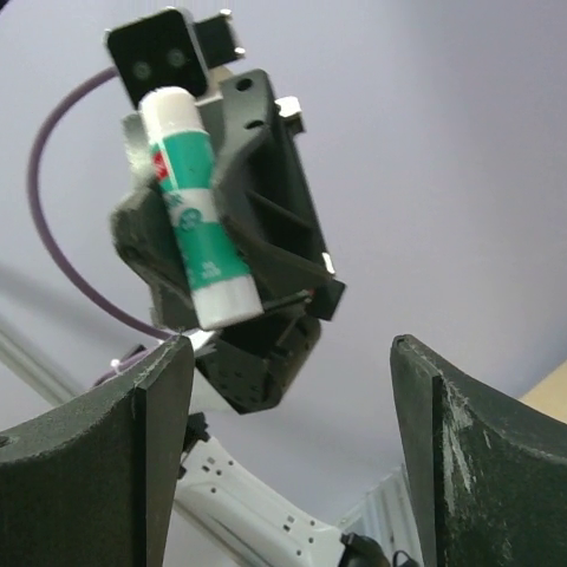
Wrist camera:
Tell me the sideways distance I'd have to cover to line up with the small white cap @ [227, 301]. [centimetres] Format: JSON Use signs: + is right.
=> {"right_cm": -1.9}
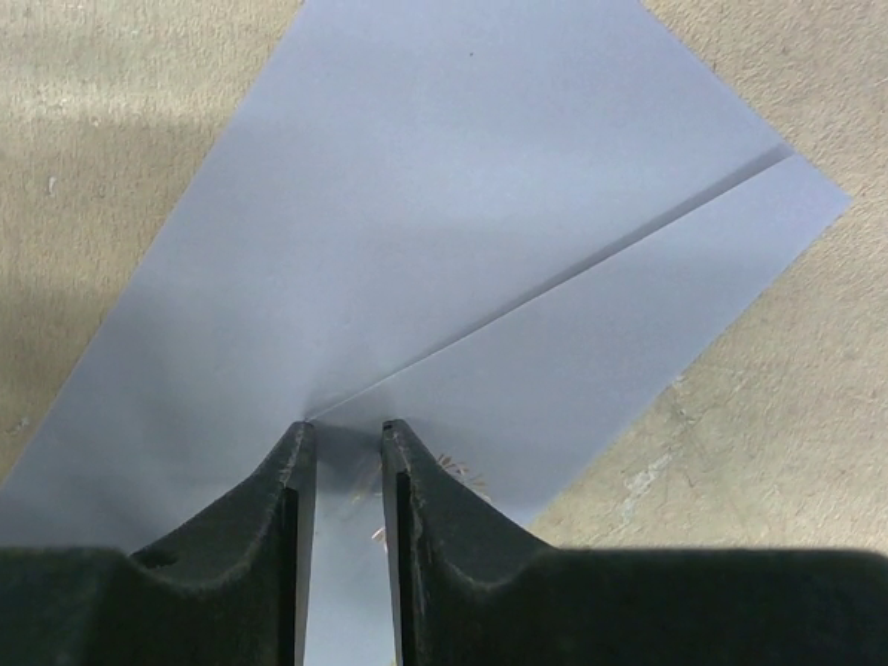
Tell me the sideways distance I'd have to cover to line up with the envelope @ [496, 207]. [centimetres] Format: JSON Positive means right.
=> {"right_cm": 3.1}
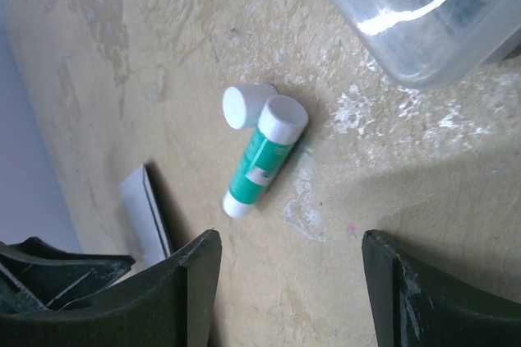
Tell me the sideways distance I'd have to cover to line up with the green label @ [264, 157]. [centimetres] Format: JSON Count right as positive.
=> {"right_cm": -1.2}
